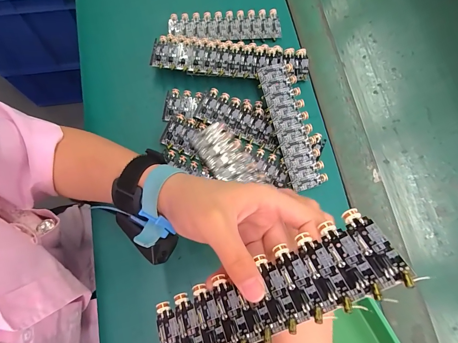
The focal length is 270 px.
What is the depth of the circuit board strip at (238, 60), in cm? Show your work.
Edges: (151, 52), (308, 65)
Real size ≈ 20.4 cm
Size in the image = sqrt((308 - 151)^2 + (65 - 52)^2) = 158 px
Depth = focal length * real size / size in the image = 270 * 20.4 / 158 = 34.9 cm
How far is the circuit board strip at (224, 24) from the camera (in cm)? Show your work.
Edges: (167, 26), (280, 24)
Real size ≈ 15.6 cm
Size in the image = sqrt((280 - 167)^2 + (26 - 24)^2) = 113 px
Depth = focal length * real size / size in the image = 270 * 15.6 / 113 = 37.3 cm
